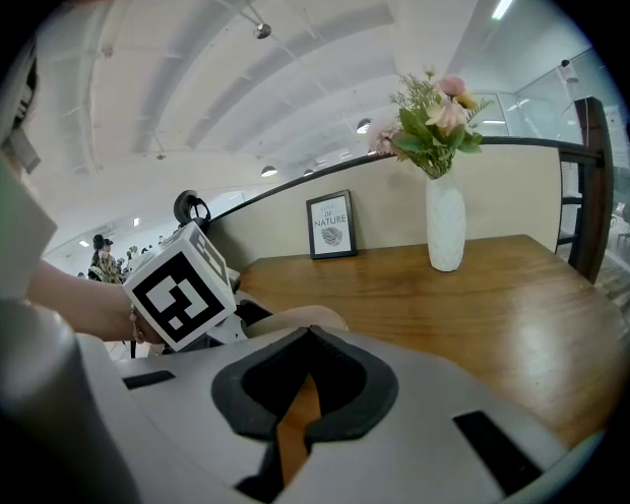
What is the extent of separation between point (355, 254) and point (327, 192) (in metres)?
0.217

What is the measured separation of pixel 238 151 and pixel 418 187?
5404 mm

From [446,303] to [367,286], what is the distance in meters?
0.144

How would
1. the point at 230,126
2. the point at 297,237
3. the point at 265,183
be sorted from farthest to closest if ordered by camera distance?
the point at 265,183 > the point at 230,126 > the point at 297,237

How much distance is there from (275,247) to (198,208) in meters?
0.449

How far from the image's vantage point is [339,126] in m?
3.966

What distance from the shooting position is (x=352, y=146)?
489.7 centimetres

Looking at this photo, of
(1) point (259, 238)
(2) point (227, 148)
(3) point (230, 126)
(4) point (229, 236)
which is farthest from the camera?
(2) point (227, 148)

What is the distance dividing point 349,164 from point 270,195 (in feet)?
1.042

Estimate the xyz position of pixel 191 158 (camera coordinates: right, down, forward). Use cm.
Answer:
(-329.1, -251.0, 301.1)

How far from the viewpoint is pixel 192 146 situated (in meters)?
2.926

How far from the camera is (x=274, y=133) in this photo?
3.764m

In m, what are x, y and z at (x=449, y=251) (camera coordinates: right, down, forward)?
(0.243, 0.000, 0.226)

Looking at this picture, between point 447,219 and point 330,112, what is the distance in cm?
489.6

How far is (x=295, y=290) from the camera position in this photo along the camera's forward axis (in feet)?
1.167

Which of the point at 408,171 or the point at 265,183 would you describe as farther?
the point at 265,183

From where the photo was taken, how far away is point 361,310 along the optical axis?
235 mm

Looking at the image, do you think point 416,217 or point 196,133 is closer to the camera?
point 416,217

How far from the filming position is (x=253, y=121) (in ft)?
9.916

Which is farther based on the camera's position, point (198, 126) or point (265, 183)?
point (265, 183)

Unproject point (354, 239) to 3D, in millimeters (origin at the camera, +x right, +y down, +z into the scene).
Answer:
(114, -37, 436)

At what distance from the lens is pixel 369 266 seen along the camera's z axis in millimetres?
360

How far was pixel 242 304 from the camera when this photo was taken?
0.597 feet
